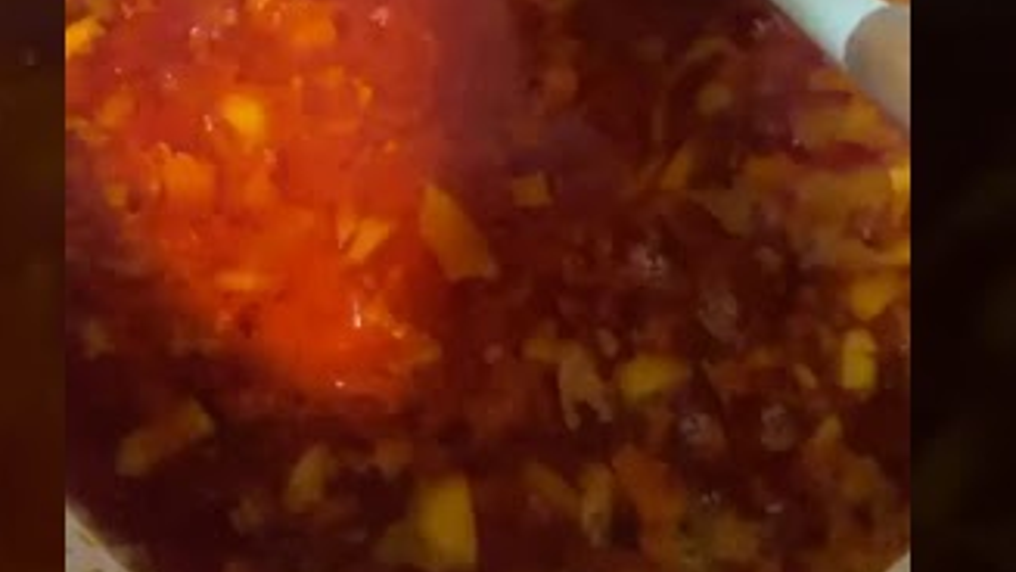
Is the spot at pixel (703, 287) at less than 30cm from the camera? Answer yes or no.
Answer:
no
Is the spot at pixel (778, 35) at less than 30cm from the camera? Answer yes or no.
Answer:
no
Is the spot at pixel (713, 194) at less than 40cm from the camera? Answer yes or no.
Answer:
no
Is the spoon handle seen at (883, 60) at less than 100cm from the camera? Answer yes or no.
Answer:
yes
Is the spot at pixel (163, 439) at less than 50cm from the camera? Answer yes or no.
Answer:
no
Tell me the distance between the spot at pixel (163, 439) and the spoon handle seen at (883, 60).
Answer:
approximately 22.4cm
